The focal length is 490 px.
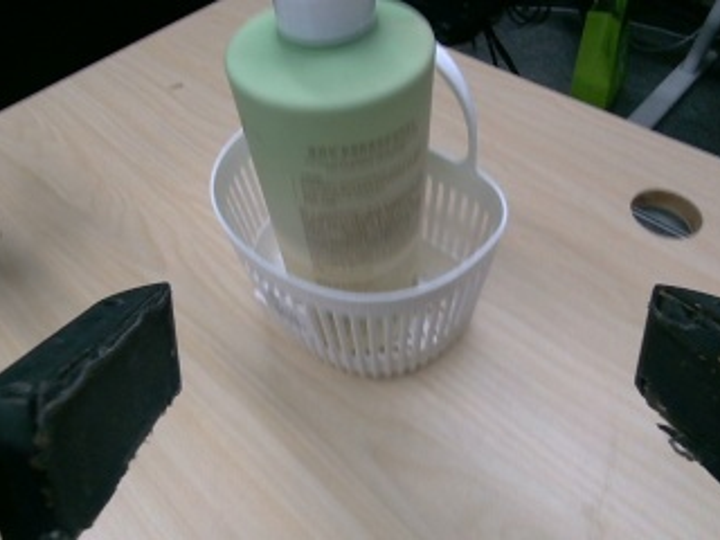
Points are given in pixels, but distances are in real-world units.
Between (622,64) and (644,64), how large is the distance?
0.292m

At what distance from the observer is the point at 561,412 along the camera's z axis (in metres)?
0.282

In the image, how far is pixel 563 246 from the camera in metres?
0.351

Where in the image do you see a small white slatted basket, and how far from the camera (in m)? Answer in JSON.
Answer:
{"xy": [383, 322], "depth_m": 0.239}

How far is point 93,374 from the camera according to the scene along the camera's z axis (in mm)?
63

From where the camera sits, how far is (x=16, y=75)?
3.558 feet

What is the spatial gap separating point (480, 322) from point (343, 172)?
0.570 ft

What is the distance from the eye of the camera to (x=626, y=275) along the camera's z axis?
0.334m

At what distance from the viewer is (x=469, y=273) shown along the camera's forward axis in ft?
0.739

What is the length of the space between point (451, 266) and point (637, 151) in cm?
21.6

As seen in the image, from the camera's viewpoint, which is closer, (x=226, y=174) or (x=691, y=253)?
(x=226, y=174)

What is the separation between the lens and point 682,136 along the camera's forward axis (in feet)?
4.252

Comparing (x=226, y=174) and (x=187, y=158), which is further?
(x=187, y=158)

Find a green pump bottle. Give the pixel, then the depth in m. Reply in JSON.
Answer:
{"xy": [334, 136], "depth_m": 0.172}

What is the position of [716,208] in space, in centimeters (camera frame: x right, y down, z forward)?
(27.0, -4.7, 36.5)

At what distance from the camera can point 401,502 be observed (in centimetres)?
25.9

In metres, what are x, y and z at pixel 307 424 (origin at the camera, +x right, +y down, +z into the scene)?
(-0.031, 0.090, 0.287)

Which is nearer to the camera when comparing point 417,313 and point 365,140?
point 365,140

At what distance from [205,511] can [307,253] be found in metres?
0.153
